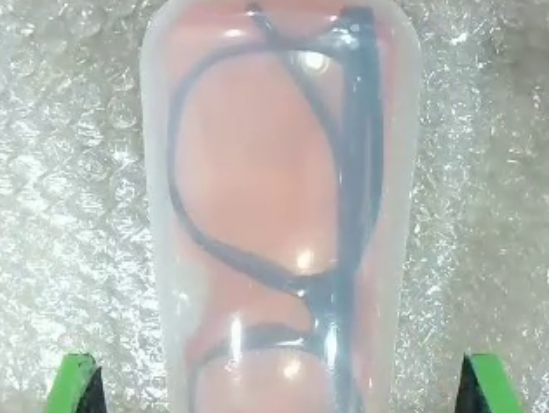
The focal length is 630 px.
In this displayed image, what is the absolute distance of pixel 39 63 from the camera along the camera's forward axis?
0.153 meters

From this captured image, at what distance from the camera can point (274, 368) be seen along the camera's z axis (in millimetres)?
162

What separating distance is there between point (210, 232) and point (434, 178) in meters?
0.062

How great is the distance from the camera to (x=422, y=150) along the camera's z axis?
0.533 ft

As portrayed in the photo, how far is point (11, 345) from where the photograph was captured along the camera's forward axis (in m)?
0.187

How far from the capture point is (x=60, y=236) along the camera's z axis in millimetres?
172

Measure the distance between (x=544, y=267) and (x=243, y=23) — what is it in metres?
0.111

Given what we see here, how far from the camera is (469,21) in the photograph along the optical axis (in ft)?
0.498

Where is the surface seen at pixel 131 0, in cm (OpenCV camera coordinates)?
(-3.6, -5.0, 14.8)

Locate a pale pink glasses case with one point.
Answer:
(283, 286)

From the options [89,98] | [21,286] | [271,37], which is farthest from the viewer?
[21,286]

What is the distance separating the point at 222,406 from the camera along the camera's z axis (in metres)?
0.170

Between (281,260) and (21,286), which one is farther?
(21,286)

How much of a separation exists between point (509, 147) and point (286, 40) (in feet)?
0.232

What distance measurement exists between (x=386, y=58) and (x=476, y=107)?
1.35 inches

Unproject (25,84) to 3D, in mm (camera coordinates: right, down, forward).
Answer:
(-66, -32, 155)

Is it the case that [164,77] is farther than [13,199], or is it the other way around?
[13,199]

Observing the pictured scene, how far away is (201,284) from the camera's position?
0.156m
